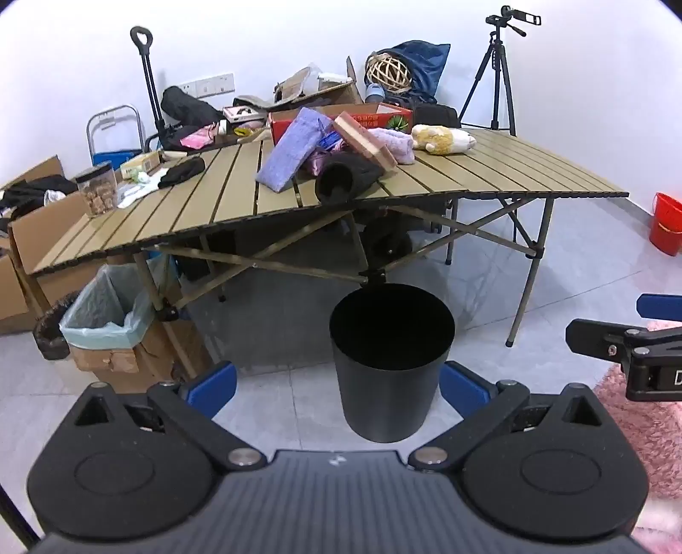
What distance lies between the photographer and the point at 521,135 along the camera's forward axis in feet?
6.337

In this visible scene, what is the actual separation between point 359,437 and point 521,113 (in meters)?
2.417

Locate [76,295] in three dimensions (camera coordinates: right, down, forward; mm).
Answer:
(-715, 28, 650)

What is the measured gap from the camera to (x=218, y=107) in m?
1.183

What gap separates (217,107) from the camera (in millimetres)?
1183

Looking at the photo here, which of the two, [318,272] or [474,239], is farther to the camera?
[474,239]

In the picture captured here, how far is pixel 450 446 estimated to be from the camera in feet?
0.198

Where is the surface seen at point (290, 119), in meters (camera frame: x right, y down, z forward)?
(-0.141, -0.477, 0.817)

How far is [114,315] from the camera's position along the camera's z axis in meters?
0.639

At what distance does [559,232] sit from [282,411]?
1.491 metres

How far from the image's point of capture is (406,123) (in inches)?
26.66

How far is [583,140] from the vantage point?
1.423 m

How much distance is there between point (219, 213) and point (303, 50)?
3.850ft

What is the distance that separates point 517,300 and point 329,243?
2.507 ft

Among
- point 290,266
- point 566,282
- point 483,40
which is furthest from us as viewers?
point 483,40

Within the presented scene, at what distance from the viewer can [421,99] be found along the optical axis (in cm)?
112.9

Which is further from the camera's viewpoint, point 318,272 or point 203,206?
point 318,272

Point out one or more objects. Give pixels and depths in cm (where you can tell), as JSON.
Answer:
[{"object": "black glove", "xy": [181, 171], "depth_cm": 56.7}, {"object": "red bucket", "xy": [667, 224]}, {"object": "yellow-and-white plush toy", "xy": [443, 139], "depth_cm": 54.9}, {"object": "black bin", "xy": [392, 358], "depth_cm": 73.6}, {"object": "purple cloth pouch", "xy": [294, 149], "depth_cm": 44.3}, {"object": "black knit hat", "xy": [345, 177], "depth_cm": 37.9}]
